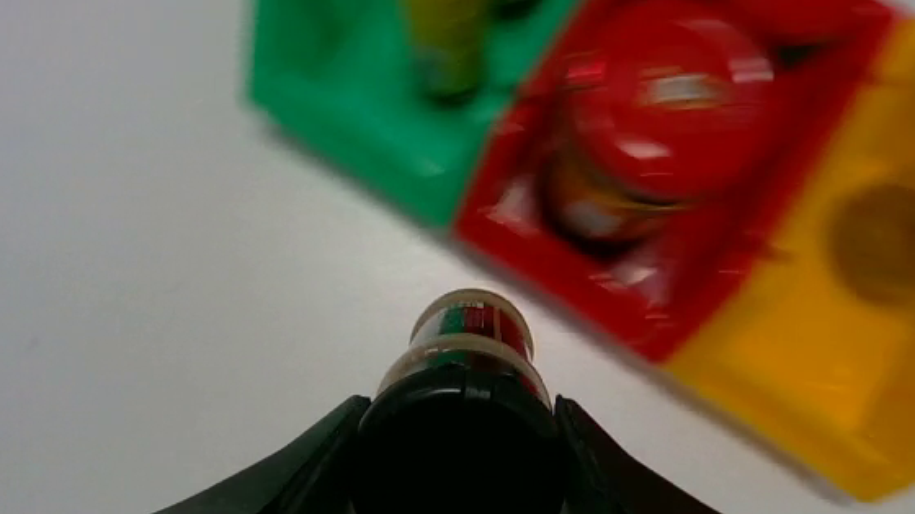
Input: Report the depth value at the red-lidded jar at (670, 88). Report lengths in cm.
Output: 20cm from the camera.
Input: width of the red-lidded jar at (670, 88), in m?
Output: Somewhere near 0.06m.
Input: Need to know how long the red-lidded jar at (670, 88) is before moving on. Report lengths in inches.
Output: Around 4in long.
